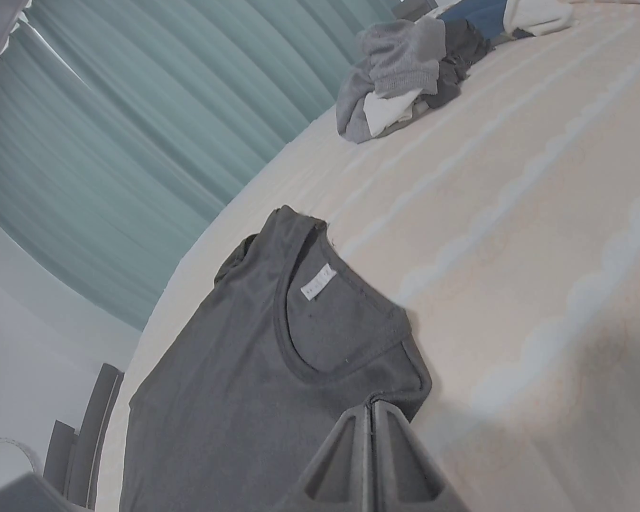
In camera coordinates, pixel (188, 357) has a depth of 0.32 m.
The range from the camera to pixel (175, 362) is 0.35 m.
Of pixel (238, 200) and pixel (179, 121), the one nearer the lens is pixel (238, 200).
